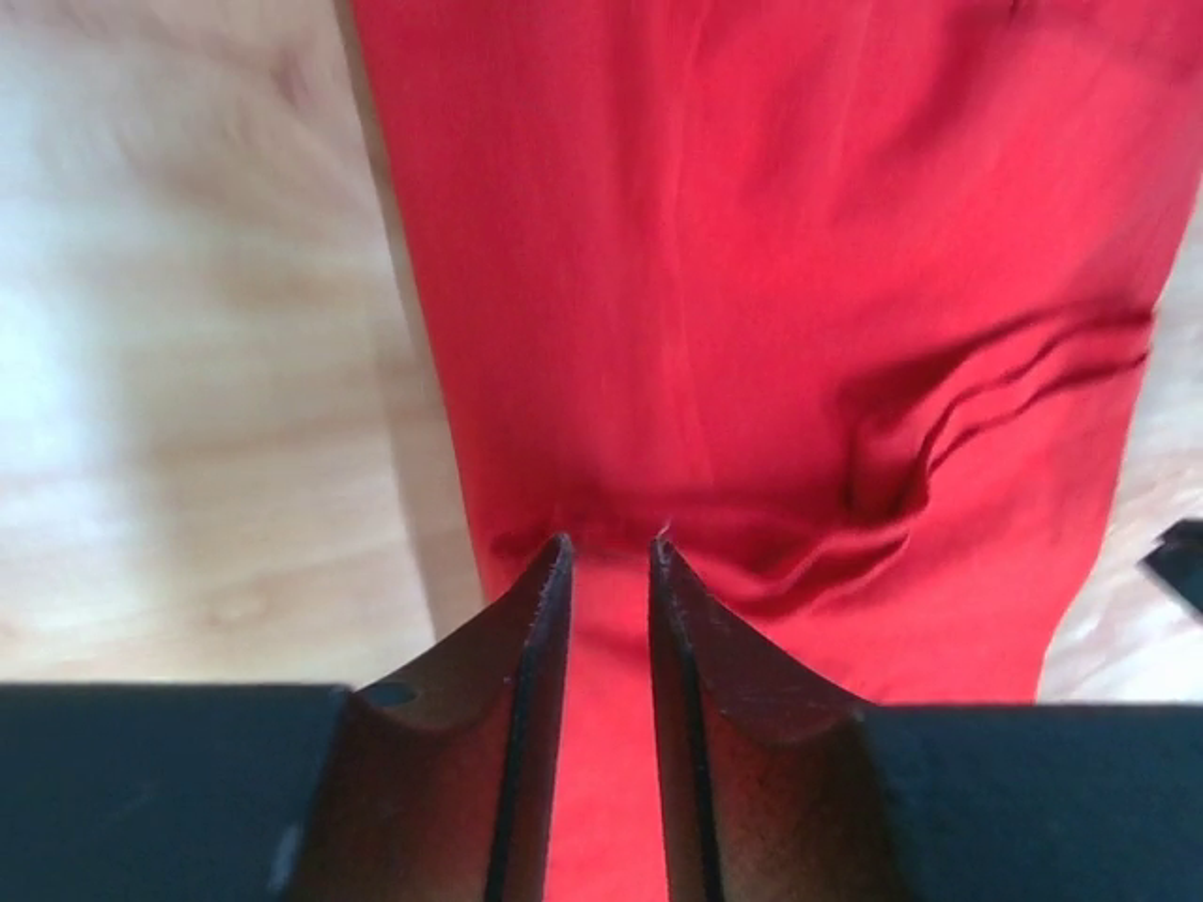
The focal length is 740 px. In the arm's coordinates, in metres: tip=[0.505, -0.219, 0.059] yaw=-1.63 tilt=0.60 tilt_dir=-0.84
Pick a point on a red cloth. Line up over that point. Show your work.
Red cloth: at (792, 280)
Where the gripper would land: (558, 498)
Gap right in the picture: about 0.062 m
Gap up in the picture: about 0.045 m
Picture right, in the arm's axes = (cos(yaw), sin(yaw)) = (cos(-1.63), sin(-1.63)) = (-0.059, -0.998)
Picture up, in the arm's axes = (-sin(yaw), cos(yaw)) = (0.998, -0.059)
Move = gap right * picture right + gap up * picture up = 0.062 * (-0.059, -0.998) + 0.045 * (0.998, -0.059) = (0.041, -0.065) m
Target = tip + move = (0.505, -0.219) + (0.041, -0.065) = (0.546, -0.284) m
Distance to move = sqrt(0.041^2 + (-0.065)^2) = 0.077 m
Lined up before the move (within 0.02 m)? 0.077 >= 0.02, so no
